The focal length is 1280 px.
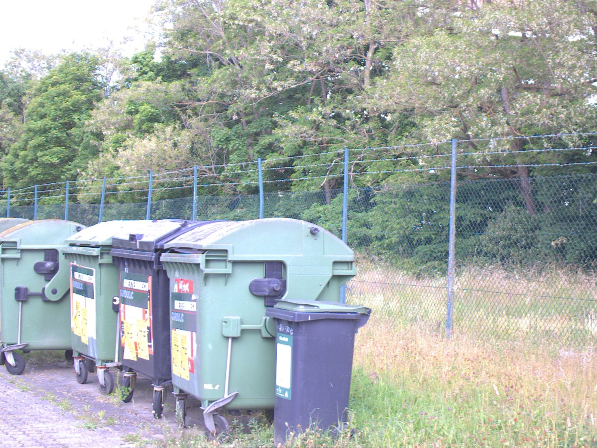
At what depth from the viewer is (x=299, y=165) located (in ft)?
170

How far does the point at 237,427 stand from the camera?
8.09 metres

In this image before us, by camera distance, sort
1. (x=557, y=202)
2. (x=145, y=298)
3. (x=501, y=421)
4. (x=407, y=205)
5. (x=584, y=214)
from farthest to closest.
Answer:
(x=407, y=205) → (x=557, y=202) → (x=584, y=214) → (x=145, y=298) → (x=501, y=421)

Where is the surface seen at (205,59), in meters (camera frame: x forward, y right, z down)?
(59.70, -4.34, -7.65)

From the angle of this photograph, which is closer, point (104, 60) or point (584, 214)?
point (584, 214)

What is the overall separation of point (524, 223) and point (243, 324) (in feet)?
96.1

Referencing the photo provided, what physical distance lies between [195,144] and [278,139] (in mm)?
5373

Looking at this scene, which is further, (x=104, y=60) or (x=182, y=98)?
(x=104, y=60)

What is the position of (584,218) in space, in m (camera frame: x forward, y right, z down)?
(33.68, 7.53, -0.13)

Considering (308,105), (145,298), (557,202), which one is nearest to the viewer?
(145,298)

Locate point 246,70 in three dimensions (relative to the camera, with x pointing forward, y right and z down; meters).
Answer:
(48.91, -2.00, -5.83)

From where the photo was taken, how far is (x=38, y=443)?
26.8 ft

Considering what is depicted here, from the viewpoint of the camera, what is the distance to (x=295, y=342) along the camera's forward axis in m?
7.76

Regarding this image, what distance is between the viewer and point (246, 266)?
7.98 m

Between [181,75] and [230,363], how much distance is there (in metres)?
54.2

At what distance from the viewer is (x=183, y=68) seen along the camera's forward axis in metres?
62.0

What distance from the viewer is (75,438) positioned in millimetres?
8349

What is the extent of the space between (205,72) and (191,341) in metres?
44.1

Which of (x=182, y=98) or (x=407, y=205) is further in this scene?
(x=182, y=98)

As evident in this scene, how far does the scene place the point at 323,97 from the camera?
49.7 meters

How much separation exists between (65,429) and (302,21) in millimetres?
37282

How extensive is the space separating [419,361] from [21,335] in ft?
12.1

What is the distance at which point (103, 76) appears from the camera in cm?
7442
